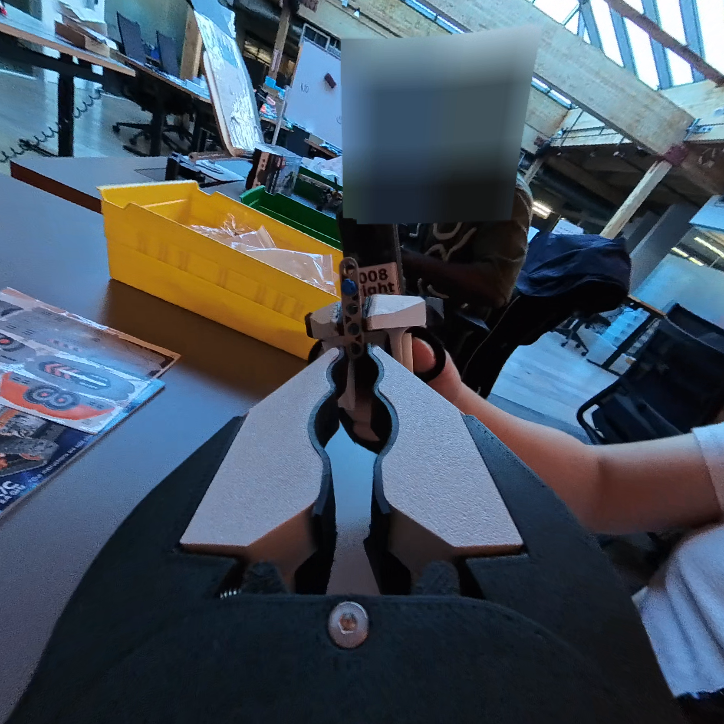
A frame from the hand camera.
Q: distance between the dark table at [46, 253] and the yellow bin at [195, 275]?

Best guess: 17.7 cm.

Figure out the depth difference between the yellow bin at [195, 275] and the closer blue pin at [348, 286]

Around 28.0 cm, I think.

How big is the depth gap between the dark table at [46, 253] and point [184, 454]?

Estimated 14.1 cm.

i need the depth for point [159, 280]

42.2 cm, roughly.

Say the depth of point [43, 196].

Depth: 52.6 cm.

